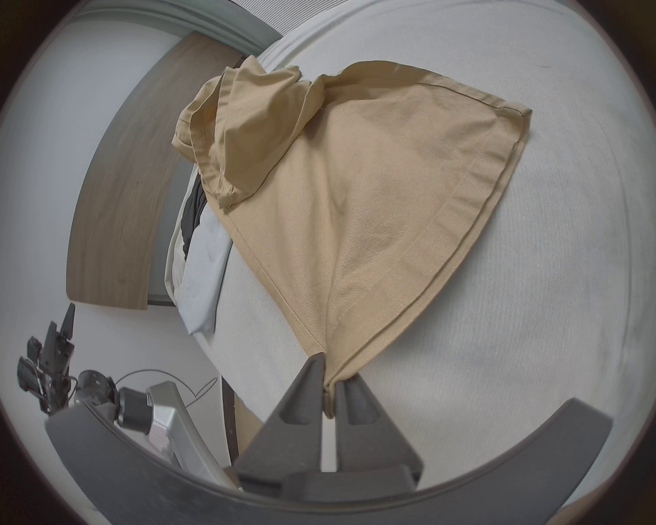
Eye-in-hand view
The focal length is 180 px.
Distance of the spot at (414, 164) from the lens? Around 9.6 centimeters.
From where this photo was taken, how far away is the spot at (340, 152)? The camera is 12.5 centimeters from the spot at (340, 152).
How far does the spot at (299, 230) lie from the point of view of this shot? It's 13.4 centimeters away.
